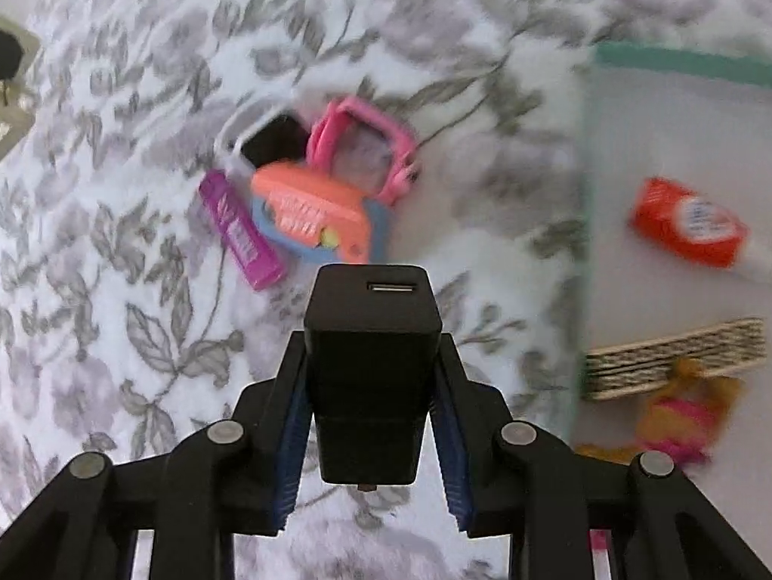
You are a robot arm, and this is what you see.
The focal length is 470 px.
Q: What's the black charger's width? Roughly is fine.
A: roughly 0.03 m
Q: Work out how far the black charger is from the camera's viewpoint. Roughly is fine.
A: roughly 0.10 m
